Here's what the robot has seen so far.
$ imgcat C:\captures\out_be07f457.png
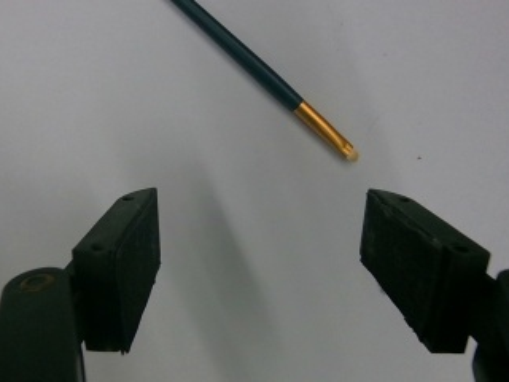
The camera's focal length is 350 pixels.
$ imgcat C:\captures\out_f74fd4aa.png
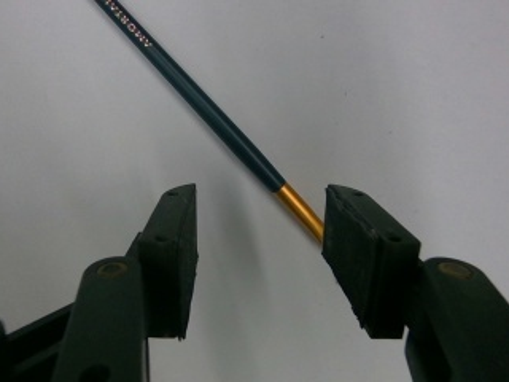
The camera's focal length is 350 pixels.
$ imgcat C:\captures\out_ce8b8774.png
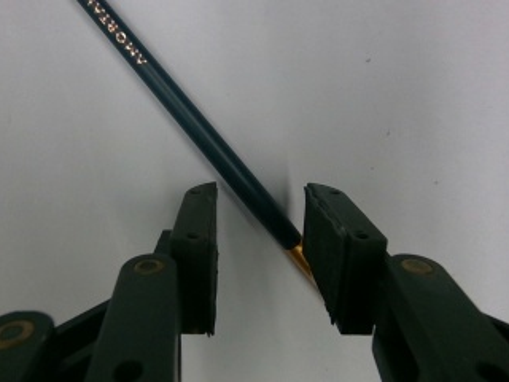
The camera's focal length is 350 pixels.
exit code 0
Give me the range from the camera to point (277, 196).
approximately 0.111 m
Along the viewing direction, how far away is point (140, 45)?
approximately 0.090 m
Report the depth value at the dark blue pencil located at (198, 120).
approximately 0.098 m
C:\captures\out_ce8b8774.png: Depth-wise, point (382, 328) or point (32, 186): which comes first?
point (382, 328)
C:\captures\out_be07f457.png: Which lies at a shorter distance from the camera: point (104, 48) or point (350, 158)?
point (104, 48)
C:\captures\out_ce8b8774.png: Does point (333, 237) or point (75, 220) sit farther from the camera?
point (75, 220)
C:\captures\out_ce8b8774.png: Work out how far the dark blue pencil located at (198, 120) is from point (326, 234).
approximately 0.048 m
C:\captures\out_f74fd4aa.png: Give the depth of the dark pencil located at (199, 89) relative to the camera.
approximately 0.127 m
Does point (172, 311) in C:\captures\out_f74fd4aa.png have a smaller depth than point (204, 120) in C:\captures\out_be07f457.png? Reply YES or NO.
YES
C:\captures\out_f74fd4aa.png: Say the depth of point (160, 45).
approximately 0.121 m
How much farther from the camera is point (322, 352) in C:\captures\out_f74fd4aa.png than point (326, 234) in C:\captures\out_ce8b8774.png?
0.083 m
